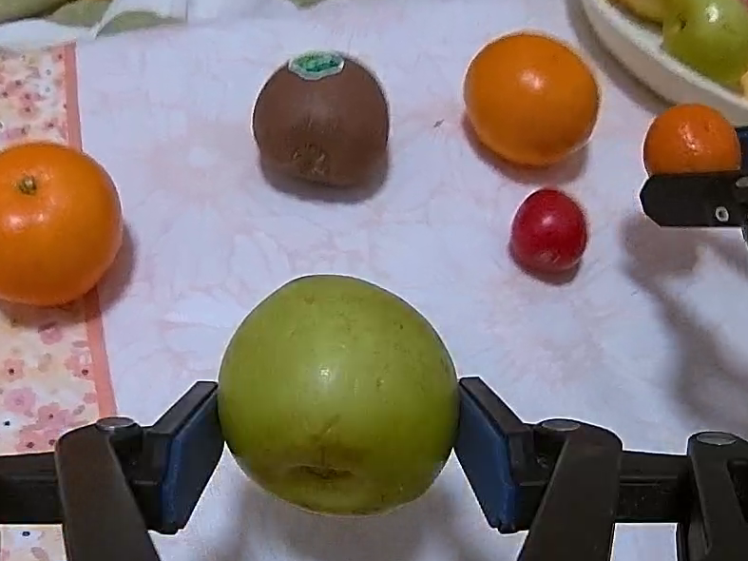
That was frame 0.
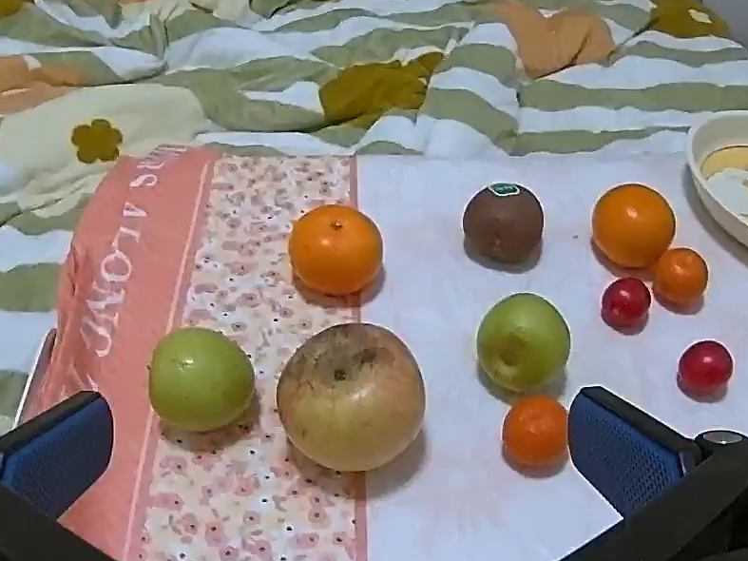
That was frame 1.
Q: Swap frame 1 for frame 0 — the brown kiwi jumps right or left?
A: Left
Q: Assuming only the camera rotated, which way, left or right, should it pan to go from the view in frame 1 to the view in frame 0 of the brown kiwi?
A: Right
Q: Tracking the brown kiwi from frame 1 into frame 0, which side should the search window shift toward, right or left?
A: Left
